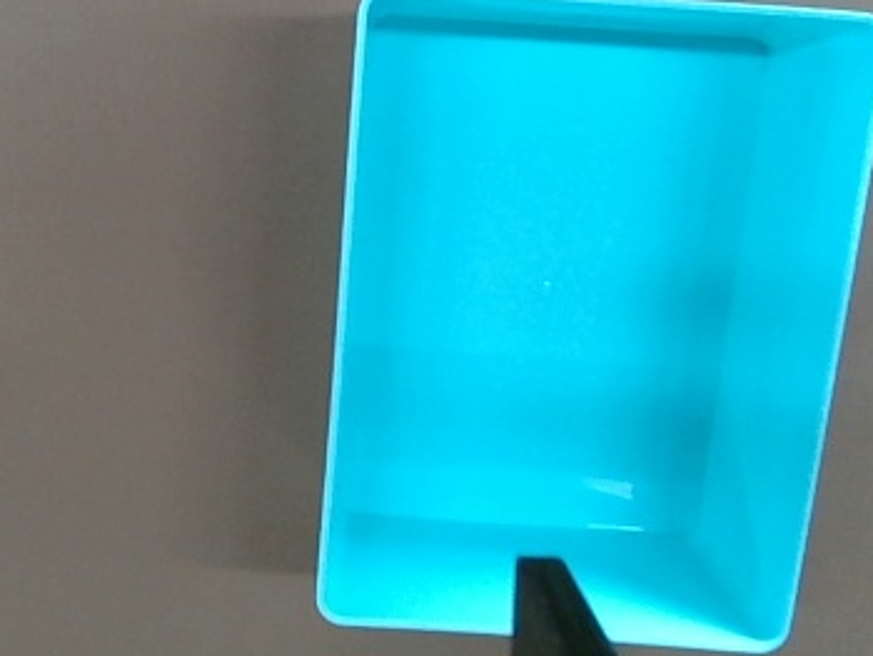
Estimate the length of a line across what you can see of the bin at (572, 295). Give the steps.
True size: about 26.1 cm
Edge pixels: (337, 299), (842, 336)
Apparent size = sqrt((842 - 337)^2 + (336 - 299)^2) = 506 px
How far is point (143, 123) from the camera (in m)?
0.55
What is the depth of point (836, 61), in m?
0.47
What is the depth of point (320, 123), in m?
0.54
